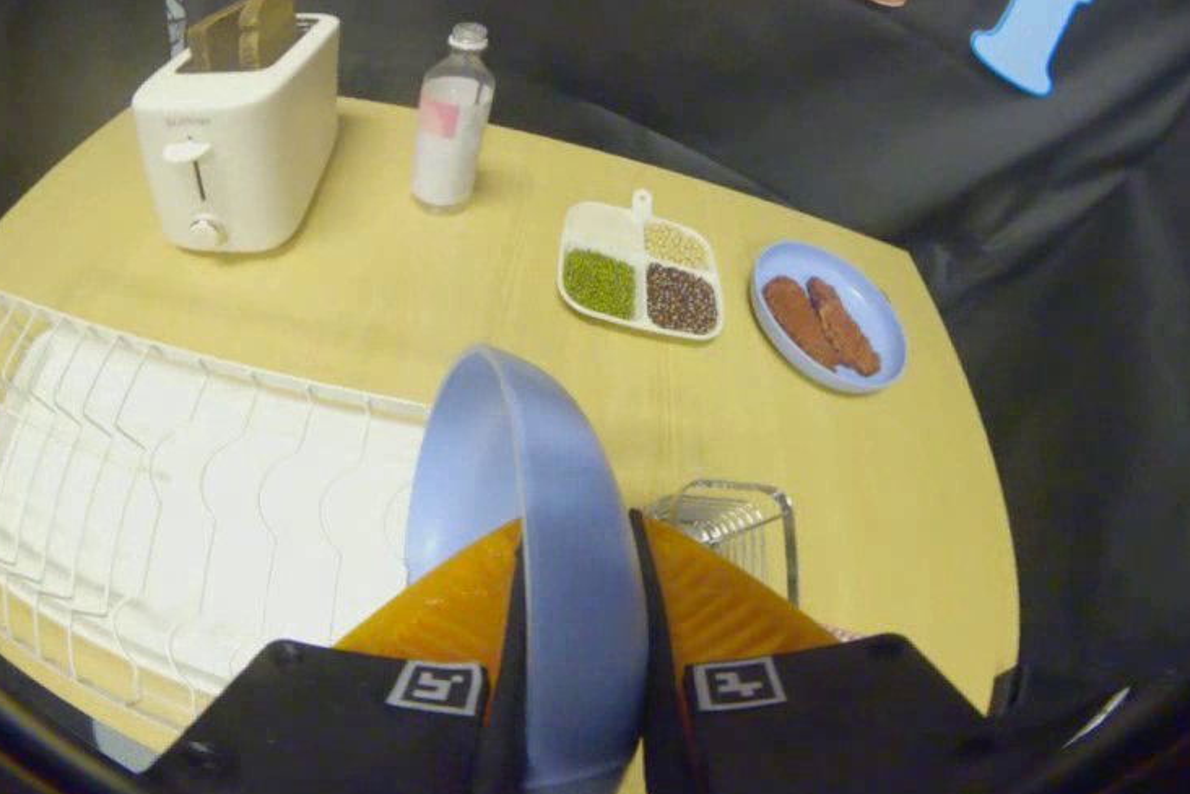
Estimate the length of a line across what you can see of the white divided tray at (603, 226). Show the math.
Physical size ~ 15.4 cm
Opposite edges: (561, 244), (717, 275)
Apparent size = sqrt((717 - 561)**2 + (275 - 244)**2) = 159 px
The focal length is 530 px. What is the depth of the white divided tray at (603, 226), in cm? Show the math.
Distance = focal length * physical size / apparent size = 530 * 15.4 / 159 = 51.3 cm
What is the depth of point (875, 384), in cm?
46.0
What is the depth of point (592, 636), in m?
0.077
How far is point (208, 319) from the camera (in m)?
0.327
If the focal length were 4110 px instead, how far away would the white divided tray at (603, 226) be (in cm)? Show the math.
Distance = focal length * physical size / apparent size = 4110 * 15.4 / 159 = 398.1 cm
